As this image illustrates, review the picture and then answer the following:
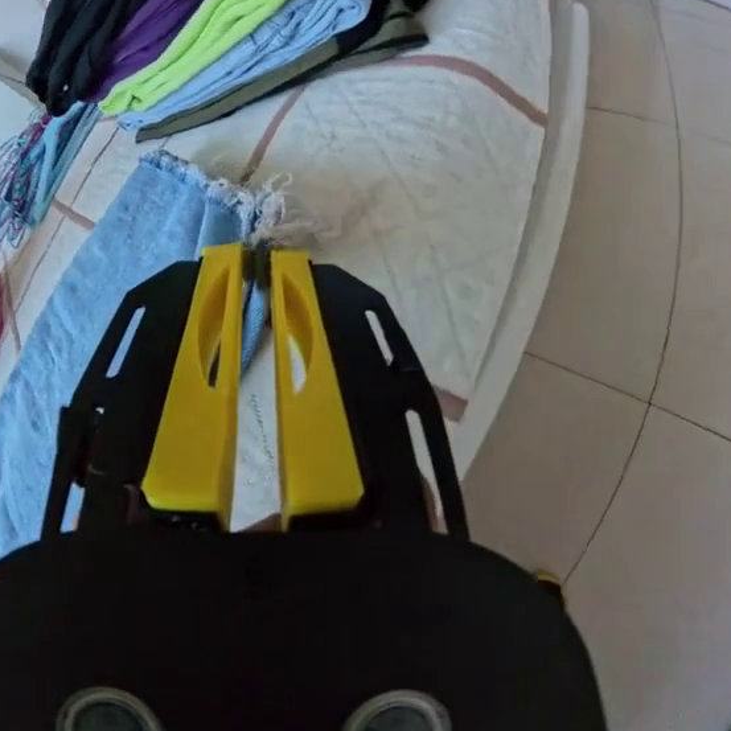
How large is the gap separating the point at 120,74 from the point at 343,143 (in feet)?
1.062

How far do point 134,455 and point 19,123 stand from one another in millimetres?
2361

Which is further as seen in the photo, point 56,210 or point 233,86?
point 56,210

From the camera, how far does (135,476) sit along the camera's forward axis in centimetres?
5.9

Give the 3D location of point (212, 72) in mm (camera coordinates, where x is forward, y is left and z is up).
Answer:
(265, 135, 285)

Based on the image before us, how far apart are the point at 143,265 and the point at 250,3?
0.779 ft

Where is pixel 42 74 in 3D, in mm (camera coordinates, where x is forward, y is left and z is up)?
(241, 381, 356)

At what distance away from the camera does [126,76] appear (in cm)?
28.3

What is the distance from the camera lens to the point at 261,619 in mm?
45

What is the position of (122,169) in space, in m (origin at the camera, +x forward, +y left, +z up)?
(0.354, 0.301, 0.245)

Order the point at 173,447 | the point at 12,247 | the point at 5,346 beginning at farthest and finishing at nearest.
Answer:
the point at 12,247 → the point at 5,346 → the point at 173,447

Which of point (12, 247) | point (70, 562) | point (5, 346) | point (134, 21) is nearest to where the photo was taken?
point (70, 562)

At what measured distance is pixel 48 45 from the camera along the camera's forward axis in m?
0.195

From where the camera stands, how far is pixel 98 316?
0.262 m

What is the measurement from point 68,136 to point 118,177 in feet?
1.736

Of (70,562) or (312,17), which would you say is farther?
(312,17)

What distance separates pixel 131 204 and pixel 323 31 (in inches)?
9.12

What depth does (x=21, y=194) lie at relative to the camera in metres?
0.527

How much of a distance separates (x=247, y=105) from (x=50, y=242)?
379mm

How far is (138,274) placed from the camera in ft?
0.842

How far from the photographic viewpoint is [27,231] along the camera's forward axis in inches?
19.60

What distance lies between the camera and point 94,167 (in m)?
0.405
